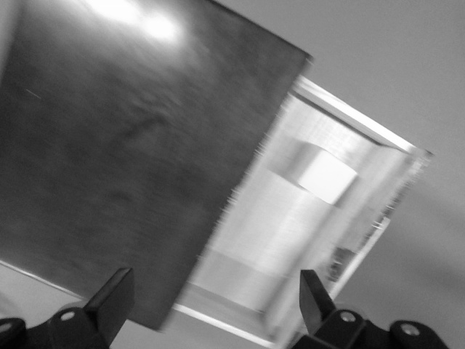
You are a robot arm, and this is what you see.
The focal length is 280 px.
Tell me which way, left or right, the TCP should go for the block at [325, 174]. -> right
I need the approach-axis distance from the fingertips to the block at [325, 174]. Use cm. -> 16.2 centimetres
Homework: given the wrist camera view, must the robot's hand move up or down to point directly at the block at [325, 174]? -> up
